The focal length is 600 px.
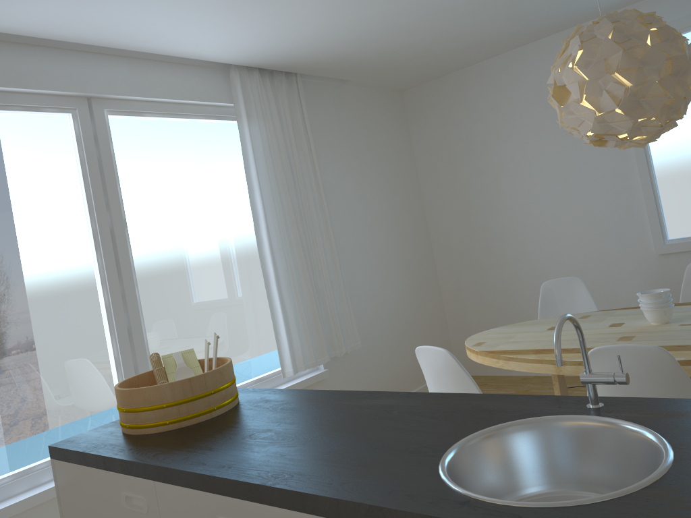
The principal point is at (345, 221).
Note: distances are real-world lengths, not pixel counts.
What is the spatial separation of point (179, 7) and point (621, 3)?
308 centimetres

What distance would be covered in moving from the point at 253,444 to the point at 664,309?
2235mm

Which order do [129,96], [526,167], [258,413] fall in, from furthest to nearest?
[526,167] > [129,96] > [258,413]

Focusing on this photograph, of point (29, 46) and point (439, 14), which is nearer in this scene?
point (29, 46)

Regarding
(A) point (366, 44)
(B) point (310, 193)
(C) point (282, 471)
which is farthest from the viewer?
(B) point (310, 193)

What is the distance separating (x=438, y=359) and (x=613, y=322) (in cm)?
121

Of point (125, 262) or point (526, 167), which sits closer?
point (125, 262)

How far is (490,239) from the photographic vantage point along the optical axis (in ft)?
17.0

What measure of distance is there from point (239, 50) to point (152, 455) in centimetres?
275

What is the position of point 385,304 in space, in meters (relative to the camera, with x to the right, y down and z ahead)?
(0.33, 0.68, 4.91)

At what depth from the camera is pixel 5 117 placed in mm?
3008

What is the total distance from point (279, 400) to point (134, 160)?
214 cm

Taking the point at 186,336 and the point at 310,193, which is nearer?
the point at 186,336

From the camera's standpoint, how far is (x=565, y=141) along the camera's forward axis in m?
4.70

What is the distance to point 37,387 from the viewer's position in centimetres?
291

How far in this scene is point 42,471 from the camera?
9.30 ft

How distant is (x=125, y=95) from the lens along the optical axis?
343 cm

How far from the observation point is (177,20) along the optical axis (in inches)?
123

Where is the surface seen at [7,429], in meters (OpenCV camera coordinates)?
(-1.58, 0.97, 2.78)

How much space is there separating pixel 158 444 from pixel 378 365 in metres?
3.22

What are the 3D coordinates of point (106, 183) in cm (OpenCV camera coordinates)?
(-133, -21, 332)

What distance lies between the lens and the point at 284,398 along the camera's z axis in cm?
189

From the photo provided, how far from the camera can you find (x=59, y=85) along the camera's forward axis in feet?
10.3
